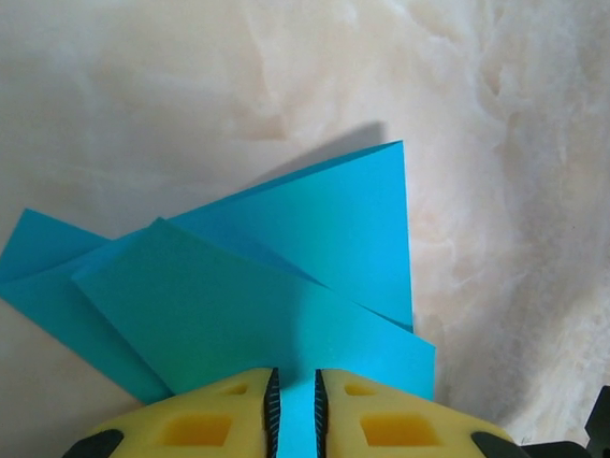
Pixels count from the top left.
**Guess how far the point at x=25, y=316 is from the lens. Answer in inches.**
It's 2.4 inches away.

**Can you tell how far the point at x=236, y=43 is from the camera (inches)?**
Its depth is about 2.9 inches.

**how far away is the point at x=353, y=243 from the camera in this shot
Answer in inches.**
Close to 3.9 inches.

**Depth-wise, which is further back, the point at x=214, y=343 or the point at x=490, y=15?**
The farther one is the point at x=490, y=15.

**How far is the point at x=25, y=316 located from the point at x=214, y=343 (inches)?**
Best guess: 1.3 inches.

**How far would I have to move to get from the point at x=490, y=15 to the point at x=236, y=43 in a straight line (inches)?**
Roughly 3.5 inches.

